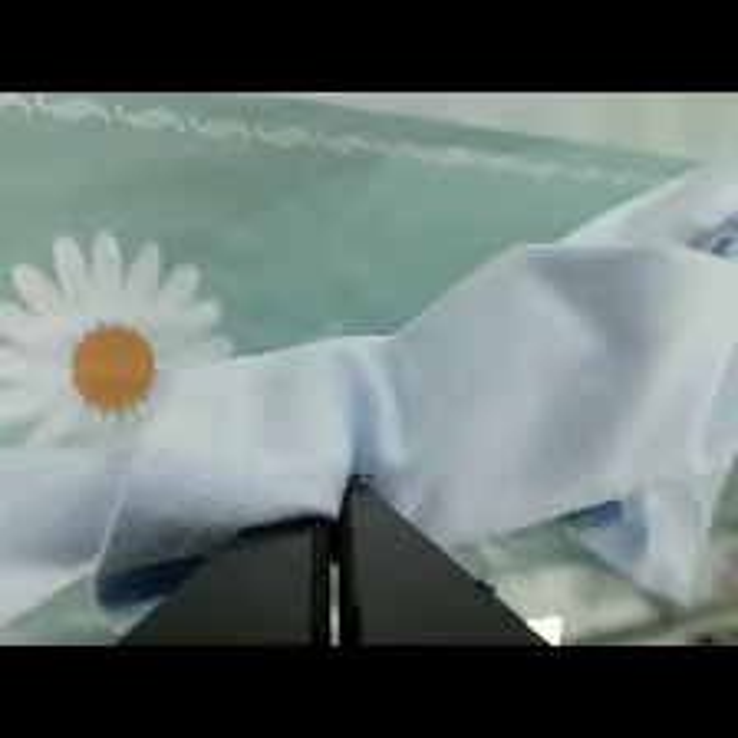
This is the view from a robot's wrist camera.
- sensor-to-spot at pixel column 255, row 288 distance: 0.409 meters
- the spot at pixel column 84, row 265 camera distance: 0.367 meters
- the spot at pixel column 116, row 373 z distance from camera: 0.376 meters
